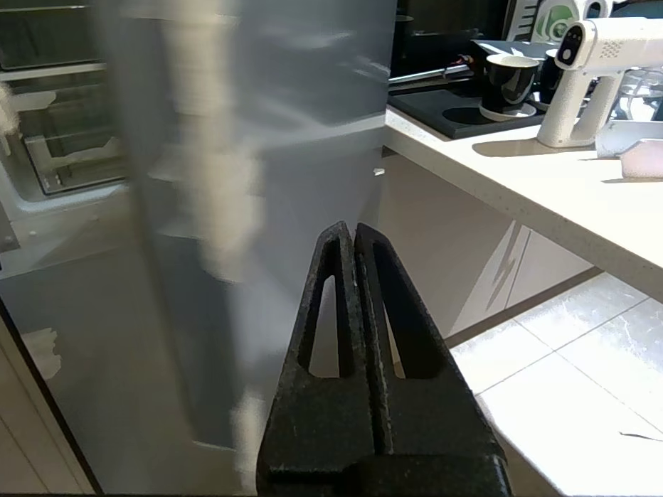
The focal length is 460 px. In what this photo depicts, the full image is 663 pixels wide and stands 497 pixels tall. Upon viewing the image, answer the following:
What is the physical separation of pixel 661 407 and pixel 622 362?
154 millimetres

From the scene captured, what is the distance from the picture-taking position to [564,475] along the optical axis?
1.186 m

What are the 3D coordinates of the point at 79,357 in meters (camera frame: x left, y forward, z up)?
(0.382, 0.676, -0.164)

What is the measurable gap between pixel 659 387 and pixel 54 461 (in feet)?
5.314

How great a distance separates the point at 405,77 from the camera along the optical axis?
980 millimetres

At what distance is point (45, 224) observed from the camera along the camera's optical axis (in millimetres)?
623

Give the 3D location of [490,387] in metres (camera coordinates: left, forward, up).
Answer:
(-0.467, 1.374, -0.412)

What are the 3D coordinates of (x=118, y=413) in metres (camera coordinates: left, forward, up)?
(0.367, 0.772, -0.284)

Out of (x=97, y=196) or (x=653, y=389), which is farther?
(x=653, y=389)

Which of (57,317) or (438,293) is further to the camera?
(438,293)

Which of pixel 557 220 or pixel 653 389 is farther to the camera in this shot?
pixel 653 389

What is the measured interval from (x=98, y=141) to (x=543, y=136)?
2.280 ft

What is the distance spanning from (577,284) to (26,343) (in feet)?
5.551

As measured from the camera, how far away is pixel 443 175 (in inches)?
29.90

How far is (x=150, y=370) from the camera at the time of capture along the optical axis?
761 millimetres

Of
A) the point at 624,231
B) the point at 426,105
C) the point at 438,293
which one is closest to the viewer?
the point at 624,231

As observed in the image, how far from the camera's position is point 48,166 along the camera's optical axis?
0.609m

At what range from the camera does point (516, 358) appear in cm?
145.9

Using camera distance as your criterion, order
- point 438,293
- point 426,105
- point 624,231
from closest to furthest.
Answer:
point 624,231
point 426,105
point 438,293

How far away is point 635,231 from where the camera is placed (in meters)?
0.580

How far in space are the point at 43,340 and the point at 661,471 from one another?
1463 millimetres

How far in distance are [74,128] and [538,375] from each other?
1.379m

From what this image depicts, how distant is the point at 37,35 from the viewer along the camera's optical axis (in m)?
0.524
